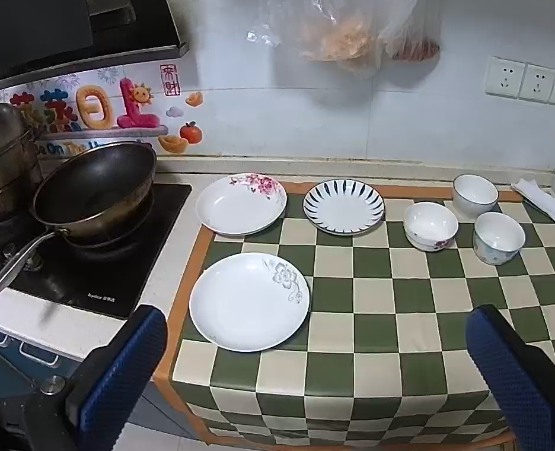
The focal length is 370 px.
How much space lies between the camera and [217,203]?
2.791 feet

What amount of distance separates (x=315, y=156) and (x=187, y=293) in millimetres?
452

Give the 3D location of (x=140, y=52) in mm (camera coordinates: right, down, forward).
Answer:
(-289, -344, 646)

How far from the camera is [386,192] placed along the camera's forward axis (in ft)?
2.746

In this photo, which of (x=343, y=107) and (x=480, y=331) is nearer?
(x=480, y=331)

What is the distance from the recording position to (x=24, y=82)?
0.713m

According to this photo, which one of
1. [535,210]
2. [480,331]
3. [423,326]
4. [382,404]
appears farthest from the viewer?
[535,210]

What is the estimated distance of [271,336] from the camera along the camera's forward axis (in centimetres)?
58.8

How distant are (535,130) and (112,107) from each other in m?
1.090

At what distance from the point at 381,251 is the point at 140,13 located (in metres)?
0.671

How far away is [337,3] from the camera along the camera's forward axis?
500 mm

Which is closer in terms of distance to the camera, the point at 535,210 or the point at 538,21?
the point at 538,21

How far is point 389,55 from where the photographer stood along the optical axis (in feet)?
1.988

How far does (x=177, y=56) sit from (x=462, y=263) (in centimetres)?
71.0

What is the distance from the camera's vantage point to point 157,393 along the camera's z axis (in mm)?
639

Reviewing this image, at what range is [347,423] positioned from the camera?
0.559m

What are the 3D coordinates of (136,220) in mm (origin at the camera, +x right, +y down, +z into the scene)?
(-297, -7, 728)

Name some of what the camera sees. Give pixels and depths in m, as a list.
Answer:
- checkered cloth [408,307]: 0.606 m
